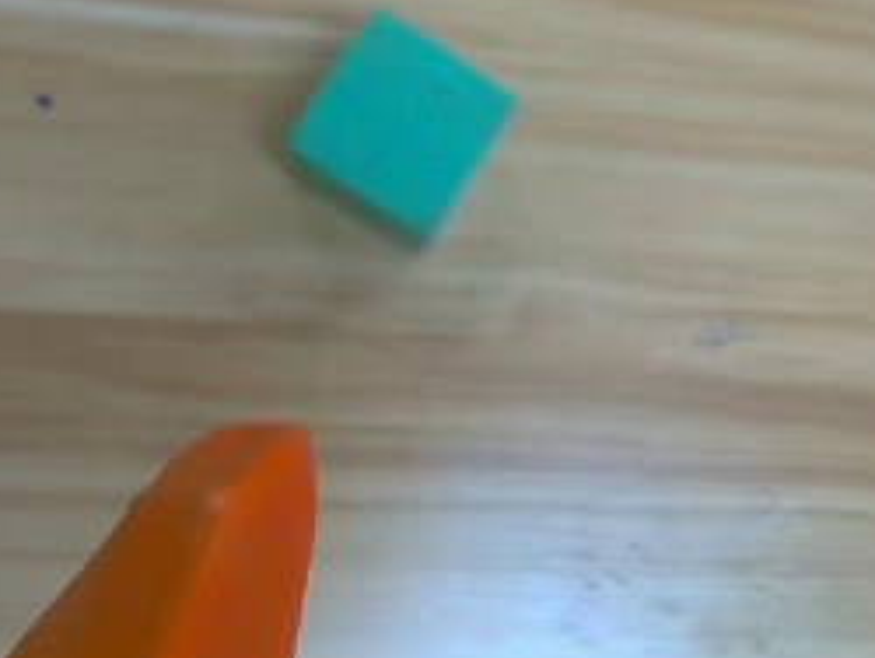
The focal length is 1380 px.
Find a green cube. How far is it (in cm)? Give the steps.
Location: (407, 120)
Opposite edges: (329, 77), (475, 174)
Apparent size = sqrt((475 - 329)^2 + (174 - 77)^2) = 175 px
Actual size: about 4.0 cm
Distance = focal length * actual size / apparent size = 1380 * 4.0 / 175 = 31.5 cm
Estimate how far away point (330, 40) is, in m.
0.358
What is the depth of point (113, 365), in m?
0.343
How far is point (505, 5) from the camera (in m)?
0.369
